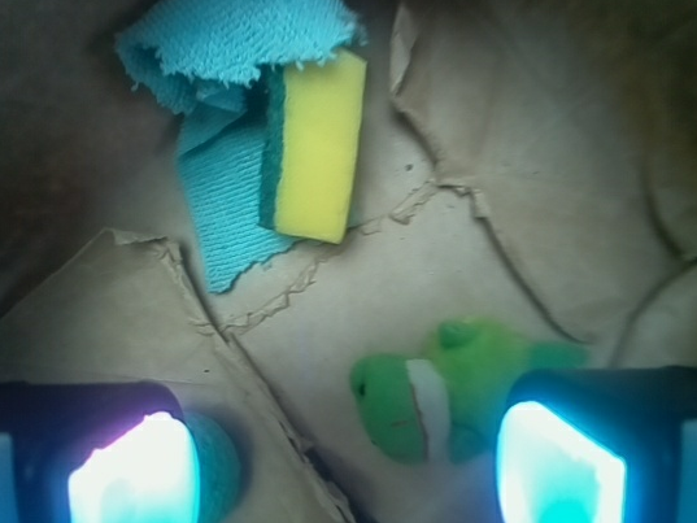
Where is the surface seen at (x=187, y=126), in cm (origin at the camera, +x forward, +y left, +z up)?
(15.2, 5.9, 4.9)

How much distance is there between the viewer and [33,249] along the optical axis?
0.16 m

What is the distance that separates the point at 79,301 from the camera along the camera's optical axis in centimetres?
15.8

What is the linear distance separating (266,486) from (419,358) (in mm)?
77

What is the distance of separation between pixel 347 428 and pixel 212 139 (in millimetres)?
123

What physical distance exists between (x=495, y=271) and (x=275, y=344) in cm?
9.0

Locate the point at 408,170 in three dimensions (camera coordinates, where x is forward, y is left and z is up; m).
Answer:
(0.173, -0.024, 0.036)

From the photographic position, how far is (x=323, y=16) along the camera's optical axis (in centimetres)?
11.4

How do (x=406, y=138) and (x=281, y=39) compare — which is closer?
(x=281, y=39)

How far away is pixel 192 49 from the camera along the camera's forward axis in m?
0.11

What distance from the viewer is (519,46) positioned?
16.9cm

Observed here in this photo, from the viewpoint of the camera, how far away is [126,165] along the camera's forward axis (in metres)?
0.16

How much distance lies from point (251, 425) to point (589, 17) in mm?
197

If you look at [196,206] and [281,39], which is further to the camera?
[196,206]

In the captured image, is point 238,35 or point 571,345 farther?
point 571,345

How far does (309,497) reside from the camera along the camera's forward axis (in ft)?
0.51

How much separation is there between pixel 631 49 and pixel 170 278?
0.610ft

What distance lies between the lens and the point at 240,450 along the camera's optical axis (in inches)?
6.37

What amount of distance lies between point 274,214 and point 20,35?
0.271 ft

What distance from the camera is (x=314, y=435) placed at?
0.17 metres

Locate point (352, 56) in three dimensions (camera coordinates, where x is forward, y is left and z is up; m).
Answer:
(0.119, -0.001, 0.058)
